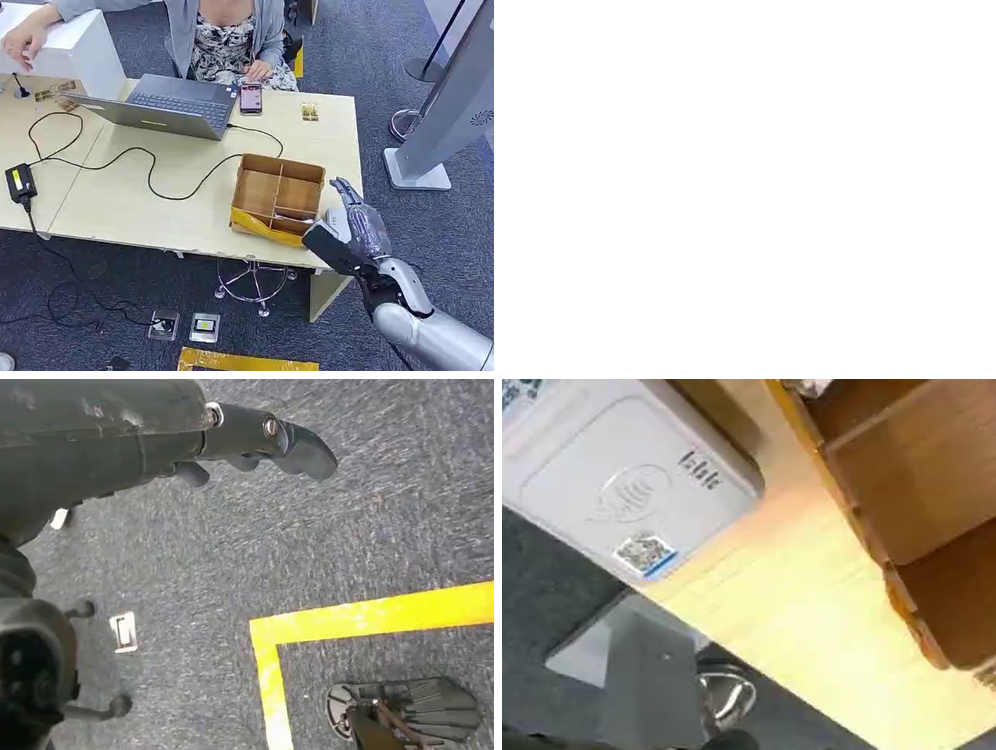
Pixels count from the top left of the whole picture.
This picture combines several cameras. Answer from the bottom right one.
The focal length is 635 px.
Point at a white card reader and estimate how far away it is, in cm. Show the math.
Position in the image: (600, 454)
Endpoints: (531, 519), (665, 381)
Span in the image = √((665 - 531)² + (519 - 381)²) = 192 px
Actual span ≈ 8.4 cm
Distance = focal length · actual span / span in the image = 635 · 8.4 / 192 = 27.8 cm
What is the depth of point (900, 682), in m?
0.551
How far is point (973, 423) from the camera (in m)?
0.265
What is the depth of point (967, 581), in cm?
29.4
